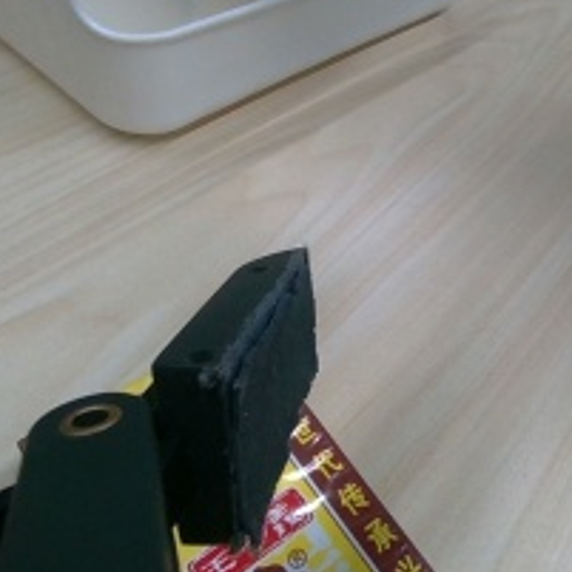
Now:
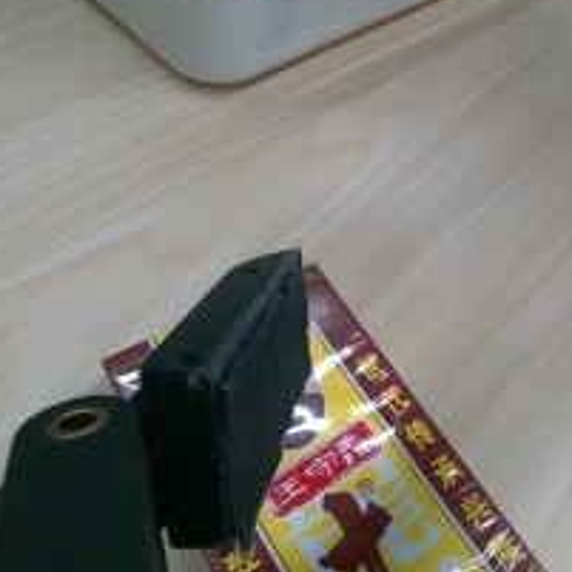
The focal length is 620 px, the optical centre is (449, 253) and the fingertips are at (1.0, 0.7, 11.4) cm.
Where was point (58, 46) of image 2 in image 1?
out of view
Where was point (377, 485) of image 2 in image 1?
[309, 555]
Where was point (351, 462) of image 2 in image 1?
[282, 533]
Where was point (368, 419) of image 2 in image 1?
[300, 486]
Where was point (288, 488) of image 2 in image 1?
[217, 565]
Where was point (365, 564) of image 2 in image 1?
out of view
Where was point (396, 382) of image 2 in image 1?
[329, 445]
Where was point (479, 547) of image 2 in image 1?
out of view
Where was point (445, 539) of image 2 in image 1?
out of view
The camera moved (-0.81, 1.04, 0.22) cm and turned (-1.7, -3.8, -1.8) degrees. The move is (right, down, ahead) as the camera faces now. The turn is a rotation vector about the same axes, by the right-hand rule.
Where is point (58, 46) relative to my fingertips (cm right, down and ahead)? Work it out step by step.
Match in image 1: out of view, so can't triangulate
Depth ≈ 23.4 cm
Right of the camera ≈ -14.9 cm
Down from the camera ≈ -7.9 cm
Offset = (right, down, depth) − fingertips = (-14.9, -7.9, 23.4) − (1.0, 0.7, 11.4) = (-15.9, -8.6, 12.0) cm
Would the fingertips close on that exact spot? no
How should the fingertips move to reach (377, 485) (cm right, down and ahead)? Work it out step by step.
Match in image 1: (309, 555)
Lens distortion: small
Corrected for the turn = (309, 555) rotated by (1.7, 3.8, 1.8) degrees = (344, 525)
Disparity in y = 525 − 485 = 40 px
Pixels from centre = 525 − 253 = 272 px
Depth = (focal length × move down − pixels from centre × move ahead) ÷ disparity = (620 × 1.04 − 272 × 0.22) ÷ 40 = (644.8 − 59.84) ÷ 40 = 584.96 ÷ 40 = 14.6 cm
Right of the camera = (x − centre x) × depth ÷ focal length = (377 − 449) × 14.6 ÷ 620 = -1.7 cm
Down from the camera = (y − centre y) × depth ÷ focal length = (485 − 253) × 14.6 ÷ 620 = 5.5 cm
Offset = (right, down, depth) − fingertips = (-1.7, 5.5, 14.6) − (1.0, 0.7, 11.4) = (-2.7, 4.8, 3.2) cm
Would the fingertips close on that exact spot? no
